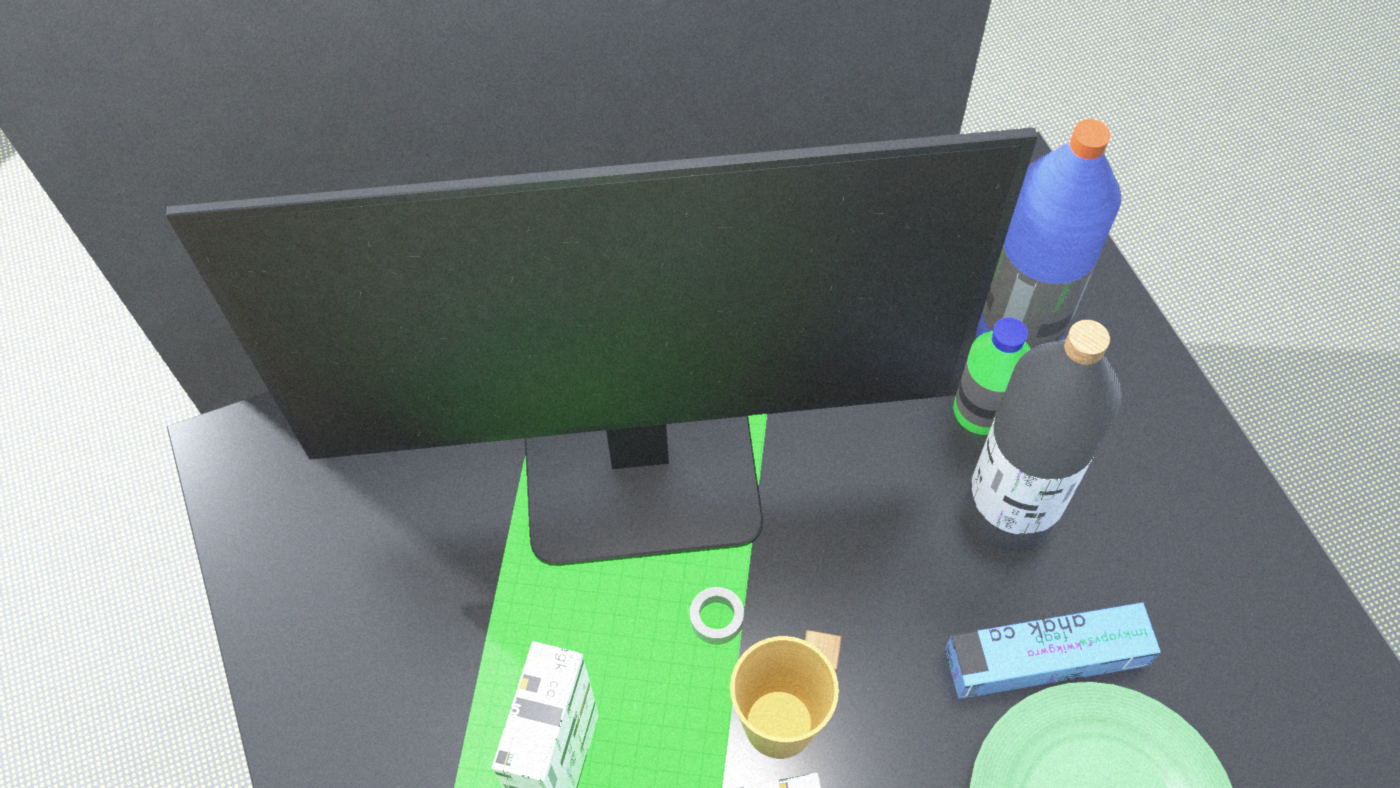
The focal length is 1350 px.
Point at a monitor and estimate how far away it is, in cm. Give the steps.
Location: (618, 316)
Endpoints: (271, 394), (976, 330)
Size in the image = √((976 - 271)² + (394 - 330)²) = 708 px
Real size ≈ 57.9 cm
Distance = focal length · real size / size in the image = 1350 · 57.9 / 708 = 110.4 cm
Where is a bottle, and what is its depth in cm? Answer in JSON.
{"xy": [1055, 237], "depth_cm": 117.1}
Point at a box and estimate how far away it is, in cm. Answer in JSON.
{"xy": [548, 722], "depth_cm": 101.7}
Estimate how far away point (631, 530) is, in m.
1.268
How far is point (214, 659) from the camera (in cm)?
193.1
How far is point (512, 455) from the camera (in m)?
1.322
